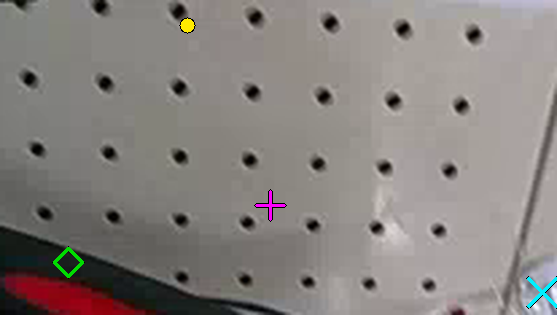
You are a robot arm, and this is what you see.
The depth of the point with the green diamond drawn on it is 0.155 meters.
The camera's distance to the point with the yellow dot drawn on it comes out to 0.232 meters.
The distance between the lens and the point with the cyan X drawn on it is 0.268 meters.
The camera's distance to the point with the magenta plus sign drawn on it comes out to 0.256 meters.
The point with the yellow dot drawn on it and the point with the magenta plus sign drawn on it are 0.082 meters apart.
